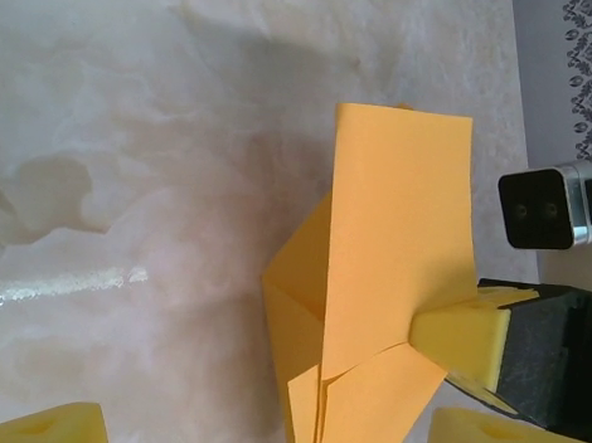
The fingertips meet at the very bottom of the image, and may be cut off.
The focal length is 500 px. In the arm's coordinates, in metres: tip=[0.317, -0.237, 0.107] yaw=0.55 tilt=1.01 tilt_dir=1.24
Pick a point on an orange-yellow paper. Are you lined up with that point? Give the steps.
Orange-yellow paper: at (382, 253)
Where the gripper would land if it went straight down: (36, 380)
Error right in the picture ≈ 0.098 m
Error up in the picture ≈ 0.043 m
Picture right, in the arm's axes = (cos(yaw), sin(yaw)) = (cos(0.55), sin(0.55)) = (0.853, 0.523)
Picture up, in the arm's axes = (-sin(yaw), cos(yaw)) = (-0.523, 0.853)
Move = error right × picture right + error up × picture up = 0.098 × (0.853, 0.523) + 0.043 × (-0.523, 0.853) = (0.061, 0.088) m
New position = tip + move = (0.317, -0.237) + (0.061, 0.088) = (0.378, -0.149) m
Distance to move = √(0.061² + 0.088²) = 0.107 m
Lined up (within 0.02 m)? 0.107 ≥ 0.02, so no
